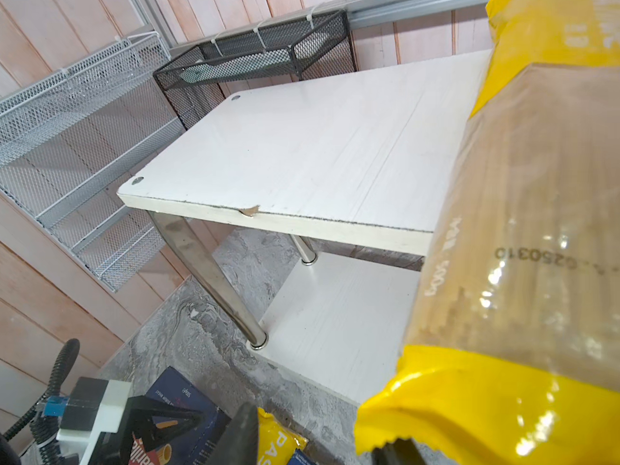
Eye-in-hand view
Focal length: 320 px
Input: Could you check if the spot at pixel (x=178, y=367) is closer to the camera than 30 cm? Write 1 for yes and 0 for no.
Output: 0
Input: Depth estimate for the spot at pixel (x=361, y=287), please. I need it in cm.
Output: 49.4 cm
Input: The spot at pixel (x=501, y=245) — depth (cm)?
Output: 8.8 cm
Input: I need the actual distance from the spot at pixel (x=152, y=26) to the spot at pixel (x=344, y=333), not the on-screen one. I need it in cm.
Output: 67.2 cm
